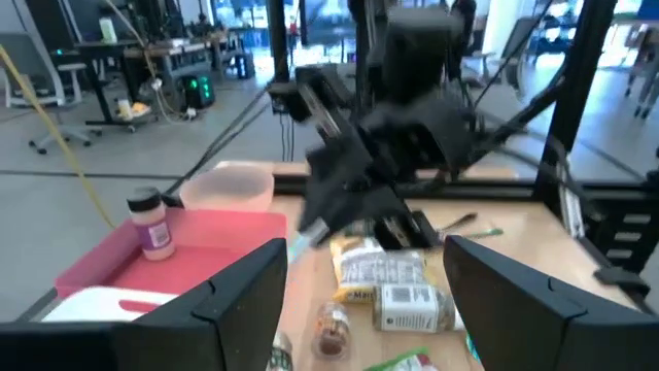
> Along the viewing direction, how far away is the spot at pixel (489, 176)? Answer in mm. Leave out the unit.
743
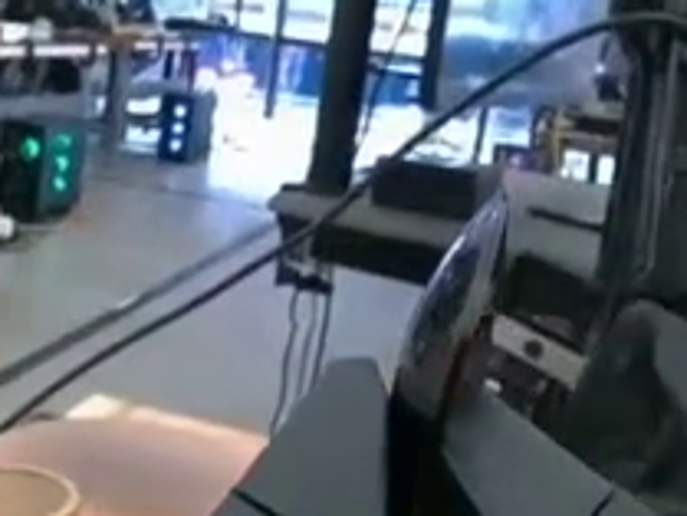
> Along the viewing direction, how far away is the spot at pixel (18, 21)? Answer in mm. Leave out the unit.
4841
